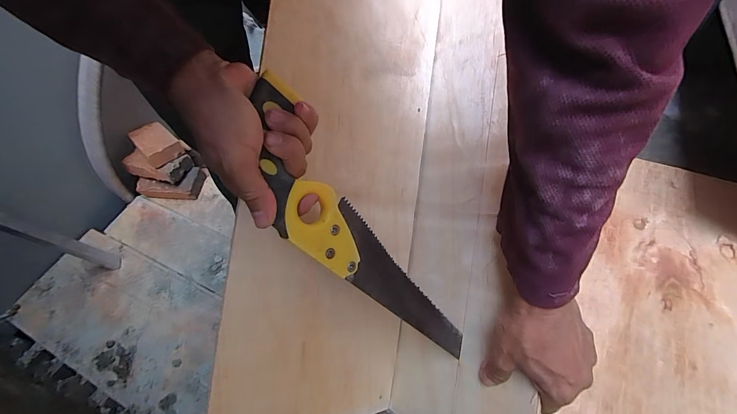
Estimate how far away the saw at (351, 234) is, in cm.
33.5
